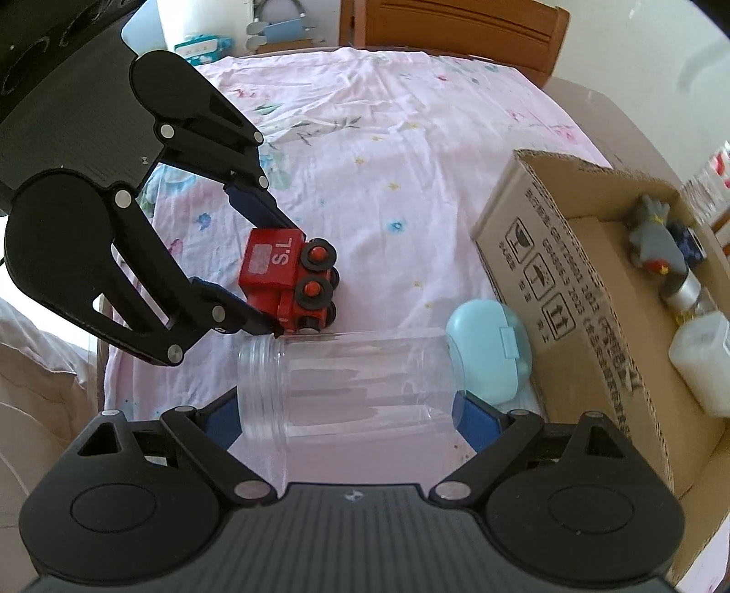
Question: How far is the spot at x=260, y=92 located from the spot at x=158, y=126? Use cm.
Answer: Roughly 21.9 centimetres

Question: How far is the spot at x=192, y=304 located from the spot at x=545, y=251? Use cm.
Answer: Roughly 16.2 centimetres

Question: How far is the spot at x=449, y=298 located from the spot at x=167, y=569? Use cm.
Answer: Roughly 19.0 centimetres

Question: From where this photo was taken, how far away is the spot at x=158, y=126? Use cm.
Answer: Roughly 10.8 centimetres

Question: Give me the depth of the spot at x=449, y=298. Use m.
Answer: Roughly 0.197 metres

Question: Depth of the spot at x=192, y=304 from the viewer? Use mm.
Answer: Roughly 120 millimetres

